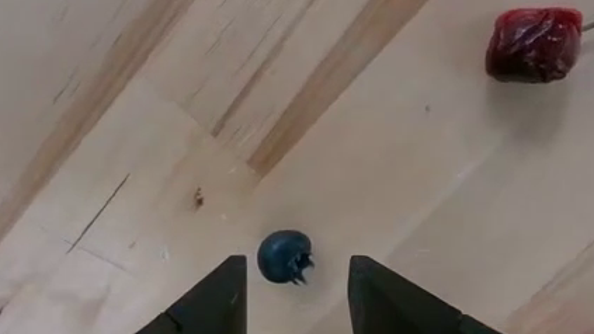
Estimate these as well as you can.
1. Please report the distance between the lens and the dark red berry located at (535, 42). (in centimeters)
11.1 cm
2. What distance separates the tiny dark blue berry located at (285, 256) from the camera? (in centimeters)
12.1 cm
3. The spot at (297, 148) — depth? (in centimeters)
12.5 cm
